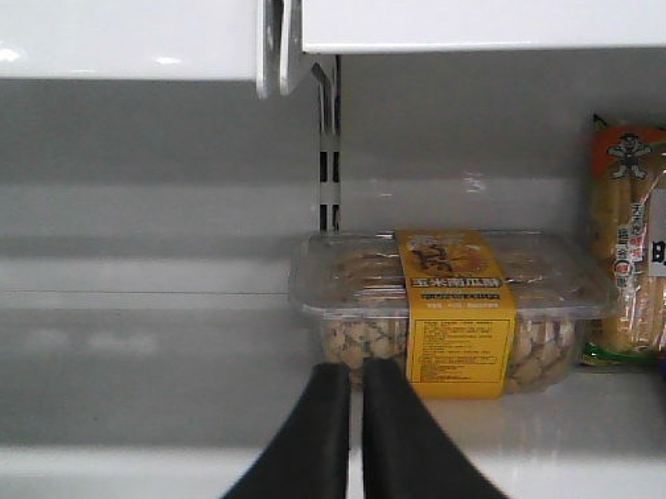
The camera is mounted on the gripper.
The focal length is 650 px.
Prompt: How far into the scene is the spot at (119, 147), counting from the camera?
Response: Approximately 575mm.

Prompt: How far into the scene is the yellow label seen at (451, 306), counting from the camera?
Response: Approximately 450mm.

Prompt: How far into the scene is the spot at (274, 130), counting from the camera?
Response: Approximately 563mm.

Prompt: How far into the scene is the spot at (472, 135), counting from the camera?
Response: Approximately 558mm.

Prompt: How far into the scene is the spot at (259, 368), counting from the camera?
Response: Approximately 545mm.

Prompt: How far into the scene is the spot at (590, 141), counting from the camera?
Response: Approximately 556mm.

